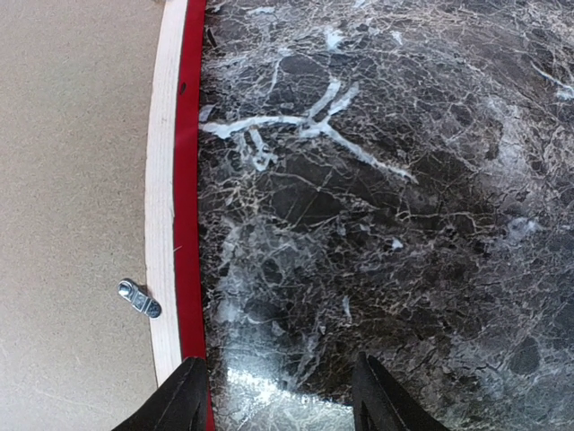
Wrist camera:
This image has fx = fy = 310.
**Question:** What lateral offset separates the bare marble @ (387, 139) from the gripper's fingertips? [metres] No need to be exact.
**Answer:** right: 0.04 metres

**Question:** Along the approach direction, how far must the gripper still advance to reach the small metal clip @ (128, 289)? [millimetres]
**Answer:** ~44 millimetres

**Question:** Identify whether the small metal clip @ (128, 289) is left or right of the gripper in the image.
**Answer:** left

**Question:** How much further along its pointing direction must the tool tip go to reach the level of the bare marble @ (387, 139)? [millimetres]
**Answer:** ~58 millimetres

